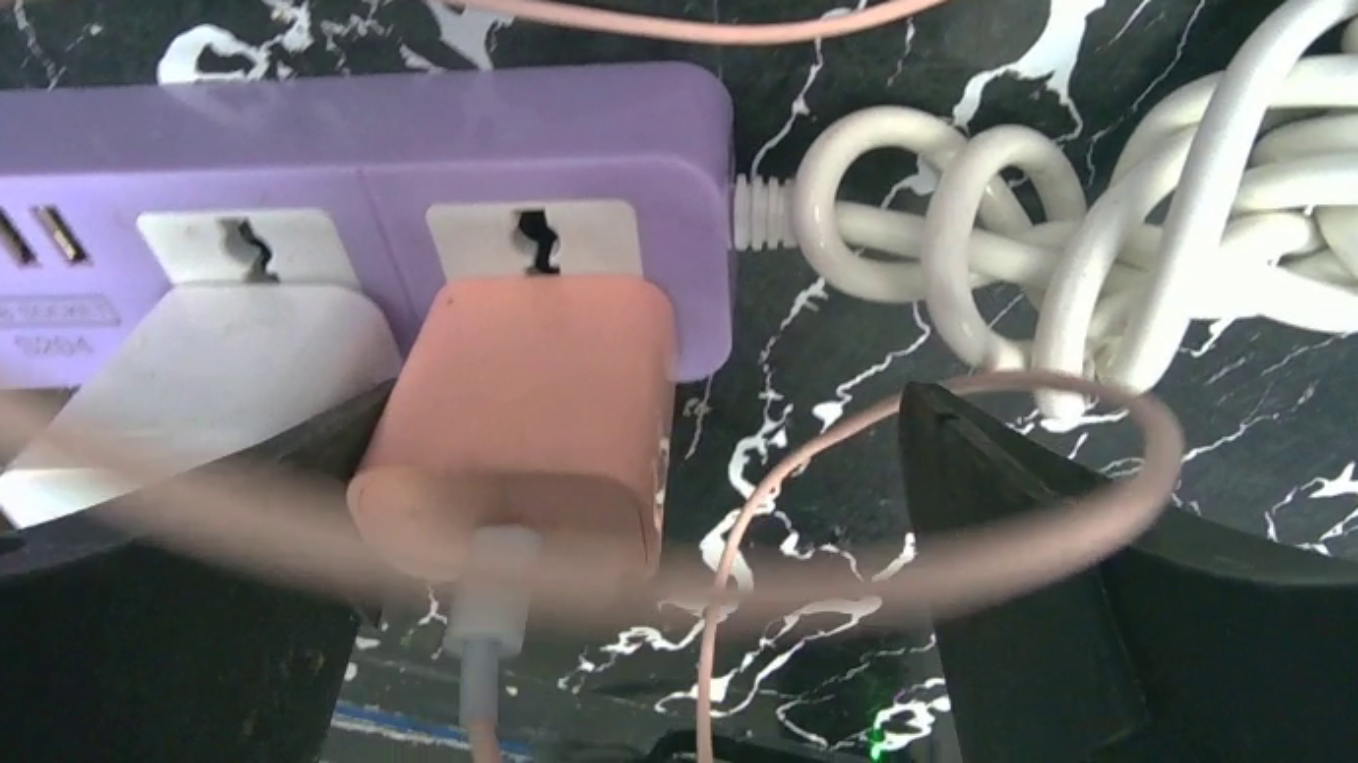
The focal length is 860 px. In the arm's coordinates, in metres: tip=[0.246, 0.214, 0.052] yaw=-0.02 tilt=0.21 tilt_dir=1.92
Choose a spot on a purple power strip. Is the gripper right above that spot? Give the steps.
Purple power strip: pixel (18, 172)
Where the gripper would land: (674, 266)
Offset right in the image ≈ -0.103 m
Offset up in the image ≈ 0.038 m
Image right, in the arm's axes = (cos(yaw), sin(yaw)) = (cos(-0.02), sin(-0.02)) = (1.000, -0.020)
Image up, in the arm's axes = (-sin(yaw), cos(yaw)) = (0.020, 1.000)
Move = offset right × image right + offset up × image up = -0.103 × (1.000, -0.020) + 0.038 × (0.020, 1.000) = (-0.102, 0.040) m
Target = tip + move = (0.246, 0.214) + (-0.102, 0.040) = (0.144, 0.254) m
Length of the move = √((-0.102)² + 0.040²) = 0.110 m
Lined up (within 0.02 m)? 0.110 ≥ 0.02, so no
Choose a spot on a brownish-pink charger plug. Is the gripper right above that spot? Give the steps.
Brownish-pink charger plug: pixel (522, 437)
Where the gripper would land: (674, 266)
Offset right in the image ≈ -0.013 m
Offset up in the image ≈ 0.023 m (measured in the arm's xy plane; from this camera angle, the point appears below the landing spot)
Image right, in the arm's axes = (cos(yaw), sin(yaw)) = (cos(-0.02), sin(-0.02)) = (1.000, -0.020)
Image up, in the arm's axes = (-sin(yaw), cos(yaw)) = (0.020, 1.000)
Move = offset right × image right + offset up × image up = -0.013 × (1.000, -0.020) + 0.023 × (0.020, 1.000) = (-0.013, 0.023) m
Target = tip + move = (0.246, 0.214) + (-0.013, 0.023) = (0.233, 0.237) m
Length of the move = √((-0.013)² + 0.023²) = 0.026 m
Lined up (within 0.02 m)? 0.026 ≥ 0.02, so no
